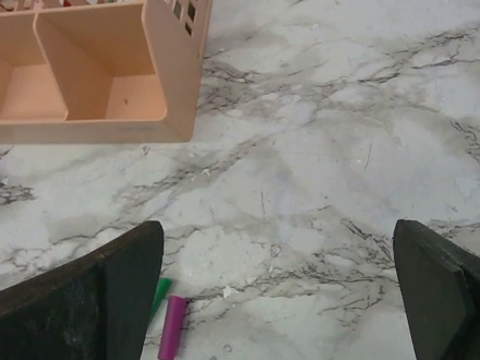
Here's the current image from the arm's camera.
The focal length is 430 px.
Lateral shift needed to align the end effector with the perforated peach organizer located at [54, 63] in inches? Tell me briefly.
It's 6.5 inches left.
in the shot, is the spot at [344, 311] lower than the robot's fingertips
Yes.
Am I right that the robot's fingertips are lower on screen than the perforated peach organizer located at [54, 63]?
Yes.
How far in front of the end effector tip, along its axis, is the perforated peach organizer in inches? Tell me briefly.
Approximately 6.9 inches.
